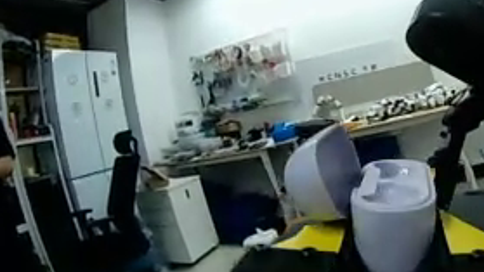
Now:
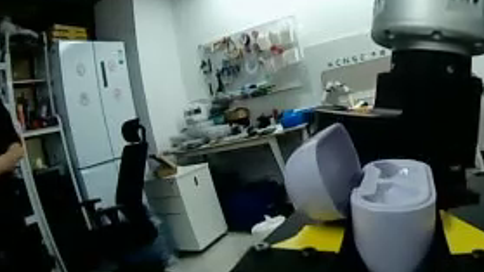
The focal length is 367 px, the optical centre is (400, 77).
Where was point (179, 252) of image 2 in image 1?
[171, 264]
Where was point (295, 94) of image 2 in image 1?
[287, 108]
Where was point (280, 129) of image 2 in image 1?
[271, 142]
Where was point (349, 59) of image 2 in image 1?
[340, 74]
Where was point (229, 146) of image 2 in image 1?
[221, 159]
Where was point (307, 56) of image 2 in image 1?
[299, 70]
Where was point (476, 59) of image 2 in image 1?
hidden
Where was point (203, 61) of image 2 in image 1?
[195, 73]
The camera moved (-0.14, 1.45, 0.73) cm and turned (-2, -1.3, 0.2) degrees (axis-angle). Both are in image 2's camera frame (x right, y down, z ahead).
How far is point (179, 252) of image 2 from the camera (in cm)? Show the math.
Match in image 1: (171, 264)
Lens distortion: too large to triangulate
Depth by eye ≈ 223.6 cm
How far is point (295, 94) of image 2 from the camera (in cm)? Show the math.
Match in image 1: (287, 108)
Lens distortion: small
Corrected for the turn = (287, 108) rotated by (2, 1.3, -0.2) degrees = (296, 95)
Shift in x = 296 - 295 = 1 px, too small to triangulate
Depth by eye ≈ 325.0 cm
